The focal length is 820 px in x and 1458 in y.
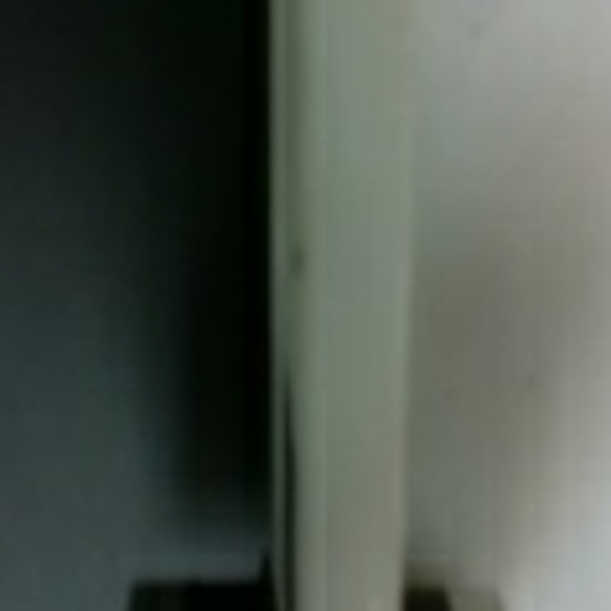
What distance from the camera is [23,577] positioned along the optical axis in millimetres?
92

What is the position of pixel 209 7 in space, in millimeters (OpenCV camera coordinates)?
(-9, -16, 78)

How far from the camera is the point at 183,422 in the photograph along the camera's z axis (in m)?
0.089

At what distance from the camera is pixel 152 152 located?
81 mm

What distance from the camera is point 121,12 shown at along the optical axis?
7.8 cm

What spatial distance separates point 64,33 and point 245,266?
0.074 feet

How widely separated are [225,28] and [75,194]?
0.018 meters

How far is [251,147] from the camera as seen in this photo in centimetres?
8.2

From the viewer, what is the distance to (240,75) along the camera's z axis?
8.0cm

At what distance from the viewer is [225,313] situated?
0.282 ft

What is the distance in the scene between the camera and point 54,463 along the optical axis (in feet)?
0.292

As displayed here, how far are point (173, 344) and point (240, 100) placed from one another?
0.055 ft

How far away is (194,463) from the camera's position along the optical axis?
90 mm

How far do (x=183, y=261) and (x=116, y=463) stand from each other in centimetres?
1.6

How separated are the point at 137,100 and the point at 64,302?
15 millimetres

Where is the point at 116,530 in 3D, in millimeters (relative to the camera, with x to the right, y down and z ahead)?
(-21, 14, 92)

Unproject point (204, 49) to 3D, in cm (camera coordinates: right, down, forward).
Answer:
(-1.0, -1.4, 7.9)
